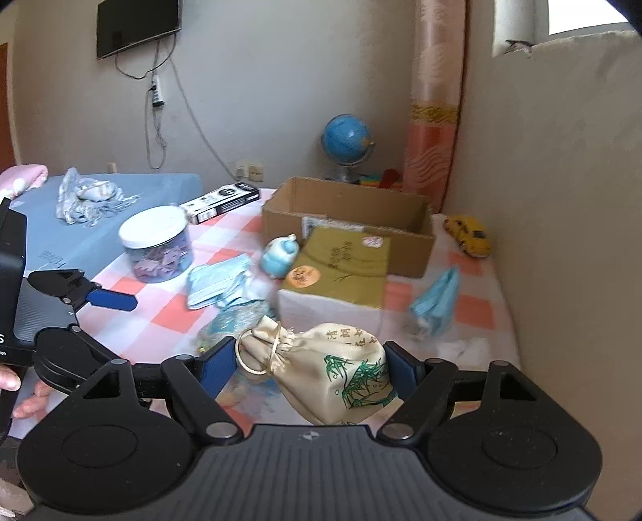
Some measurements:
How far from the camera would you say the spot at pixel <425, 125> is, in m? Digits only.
0.775
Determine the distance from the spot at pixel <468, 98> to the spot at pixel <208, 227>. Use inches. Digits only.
30.2
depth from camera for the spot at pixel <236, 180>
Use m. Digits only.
1.520
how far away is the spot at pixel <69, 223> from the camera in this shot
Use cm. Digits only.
67.2
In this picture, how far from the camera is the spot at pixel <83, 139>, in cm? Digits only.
156.5
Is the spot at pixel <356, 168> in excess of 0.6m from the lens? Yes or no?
yes
